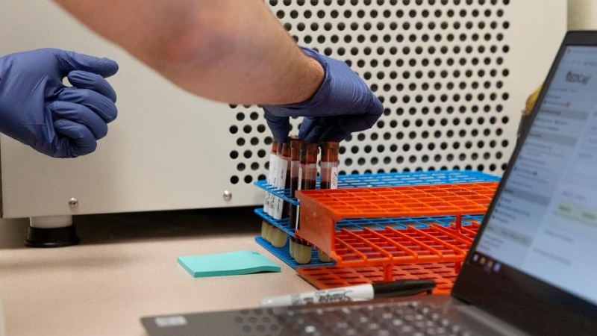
The white label on tube @ <280, 186> — real length in cm? Answer: 5.5cm
The blood collection tube @ <305, 185> — real length in cm? Answer: 10.5cm
The teal sticky note @ <227, 263> — real length in cm? Answer: 8.5cm
The black sharpie marker @ <352, 293> — real length in cm? Answer: 12.6cm
Is the width of the purple nitrile glove @ <329, 105> above 7cm? Answer: yes
In the actual world, the purple nitrile glove @ <329, 105> is how far from the orange test tube rack @ <390, 237> in cm? Answer: 12.4cm
Edge to edge, how wide is the blood collection tube @ <305, 185> in cm? Answer: 1.3cm
how wide the black sharpie marker @ <352, 293> is in cm? Answer: 1.0cm
